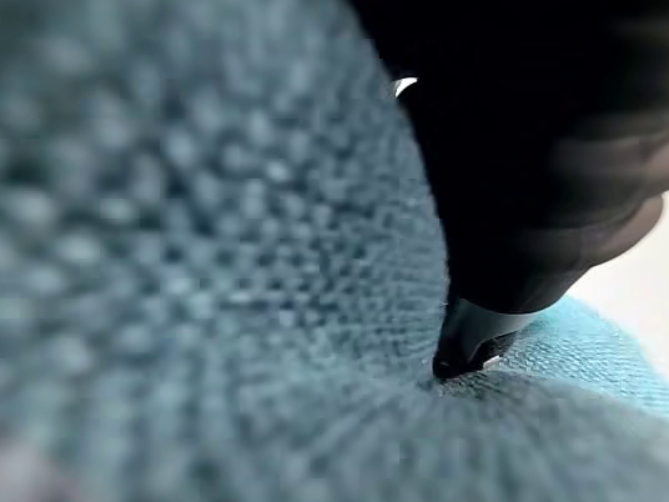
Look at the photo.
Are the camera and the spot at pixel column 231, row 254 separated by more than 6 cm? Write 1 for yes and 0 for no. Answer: 0
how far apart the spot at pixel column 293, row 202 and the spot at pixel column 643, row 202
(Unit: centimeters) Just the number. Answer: 6.0
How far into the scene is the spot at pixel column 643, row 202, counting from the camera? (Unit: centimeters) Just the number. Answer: 6.9
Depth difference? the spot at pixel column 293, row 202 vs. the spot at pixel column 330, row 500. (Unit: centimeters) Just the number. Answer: 3.1
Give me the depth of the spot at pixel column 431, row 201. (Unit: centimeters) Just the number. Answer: 6.5
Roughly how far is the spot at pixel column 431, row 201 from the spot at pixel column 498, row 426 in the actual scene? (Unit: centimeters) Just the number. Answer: 3.5
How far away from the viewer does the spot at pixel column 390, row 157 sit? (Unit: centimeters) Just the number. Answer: 6.0
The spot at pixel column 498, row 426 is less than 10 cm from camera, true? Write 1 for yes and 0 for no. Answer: 1
